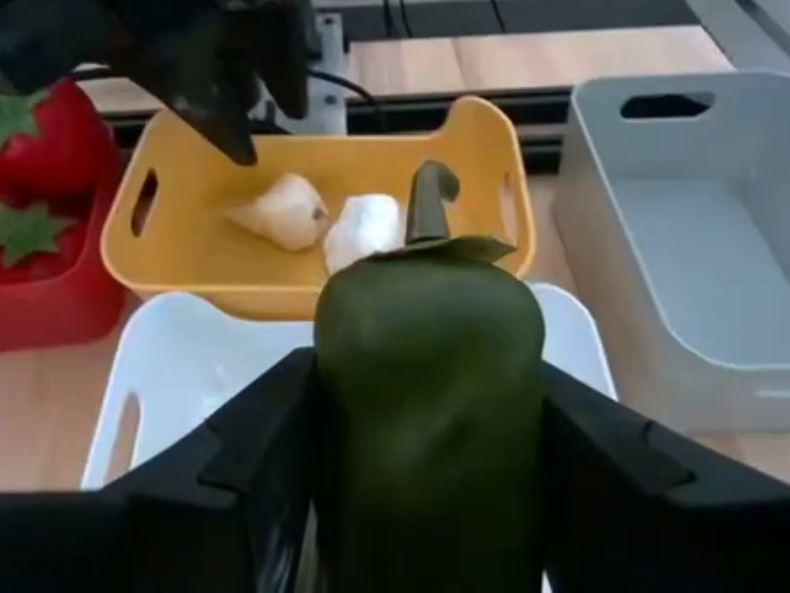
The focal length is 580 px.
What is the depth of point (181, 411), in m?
0.287
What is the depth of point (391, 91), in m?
0.475
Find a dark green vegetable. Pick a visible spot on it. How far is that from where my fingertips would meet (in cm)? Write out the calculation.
Where the fingertips would meet: at (409, 376), depth ≈ 10.9 cm
Dark green vegetable: at (426, 316), depth ≈ 8.4 cm
Forward = object depth − fingertip depth = 8.4 − 10.9 = -2.5 cm
Right of the fingertips ≈ 0.0 cm
Down from the fingertips ≈ -1.3 cm
Total distance = √(forward² + right² + down²) = √((-2.5)² + 0.0² + (-1.3)²) = 2.8 cm
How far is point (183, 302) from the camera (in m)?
0.257
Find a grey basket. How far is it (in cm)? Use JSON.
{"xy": [746, 293], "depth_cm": 34.0}
